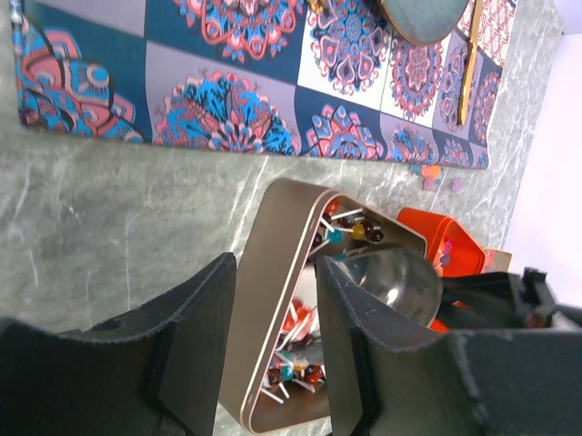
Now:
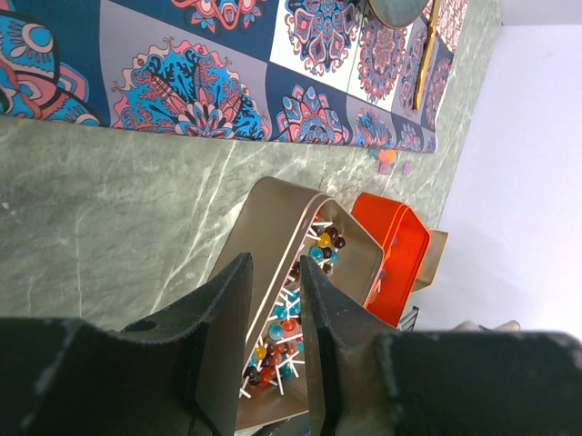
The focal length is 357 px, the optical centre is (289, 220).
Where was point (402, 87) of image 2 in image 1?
[443, 103]
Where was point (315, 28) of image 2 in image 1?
[341, 52]
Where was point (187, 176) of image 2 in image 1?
[222, 189]
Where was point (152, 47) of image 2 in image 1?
[188, 78]
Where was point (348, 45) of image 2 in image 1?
[378, 66]
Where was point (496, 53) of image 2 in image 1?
[559, 63]
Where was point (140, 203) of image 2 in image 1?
[180, 212]
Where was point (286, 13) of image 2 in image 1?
[312, 41]
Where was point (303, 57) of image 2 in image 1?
[331, 79]
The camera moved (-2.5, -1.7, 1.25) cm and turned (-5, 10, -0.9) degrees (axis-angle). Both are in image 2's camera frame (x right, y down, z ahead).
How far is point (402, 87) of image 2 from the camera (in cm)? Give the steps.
Match in image 1: (443, 103)
Lens distortion: small
Without the rotation = (443, 103) rotated by (5, -10, 0.9) degrees = (379, 77)
Parallax in x = 379 - 402 = -23 px
Pixels from centre = 379 - 289 = 90 px
Depth = (focal length · move right - pixels from centre · move ahead) / parallax = (357 · (-2.5) - 90 · 1.25) / (-23) = (-892.5 - 112.5) / (-23) = -1005 / (-23) = 43.7 cm
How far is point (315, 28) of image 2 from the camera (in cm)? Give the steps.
Match in image 1: (341, 52)
Lens distortion: small
Without the rotation = (341, 52) rotated by (5, -10, 0.9) degrees = (282, 15)
Parallax in x = 282 - 315 = -33 px
Pixels from centre = 282 - 289 = -7 px
Depth = (focal length · move right - pixels from centre · move ahead) / parallax = (357 · (-2.5) - (-7) · 1.25) / (-33) = (-892.5 - (-8.75)) / (-33) = -883.75 / (-33) = 26.8 cm
